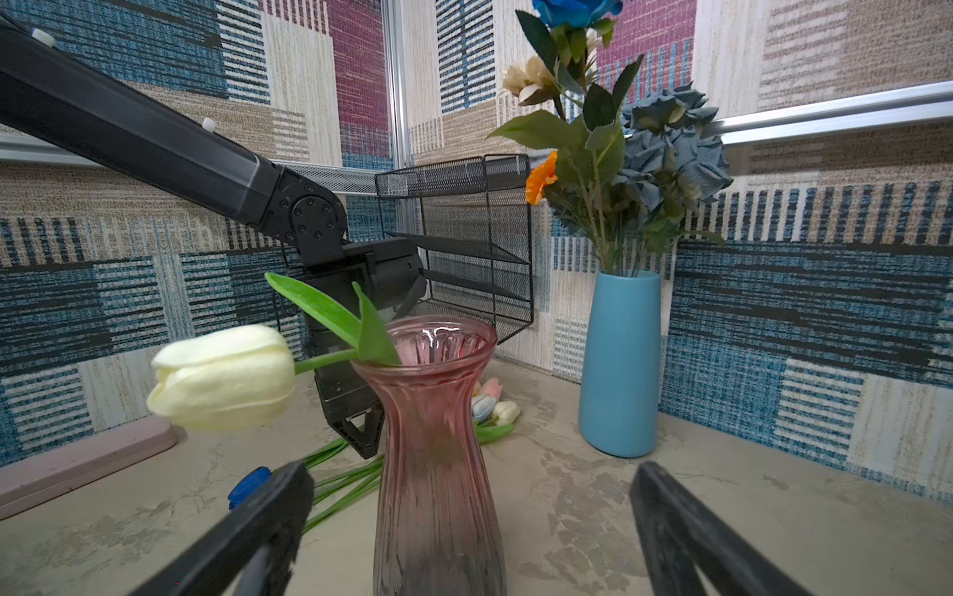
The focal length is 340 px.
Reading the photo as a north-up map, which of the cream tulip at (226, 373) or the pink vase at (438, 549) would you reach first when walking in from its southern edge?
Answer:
the pink vase
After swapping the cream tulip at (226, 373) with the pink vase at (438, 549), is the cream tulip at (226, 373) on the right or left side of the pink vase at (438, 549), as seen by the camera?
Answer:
right
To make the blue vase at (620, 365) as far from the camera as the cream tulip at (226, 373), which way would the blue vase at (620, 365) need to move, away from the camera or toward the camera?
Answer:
toward the camera
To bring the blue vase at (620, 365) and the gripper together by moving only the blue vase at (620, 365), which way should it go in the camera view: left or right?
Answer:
left
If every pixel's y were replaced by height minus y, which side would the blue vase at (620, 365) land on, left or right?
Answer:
right
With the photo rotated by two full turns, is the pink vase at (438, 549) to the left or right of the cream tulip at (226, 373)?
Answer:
right
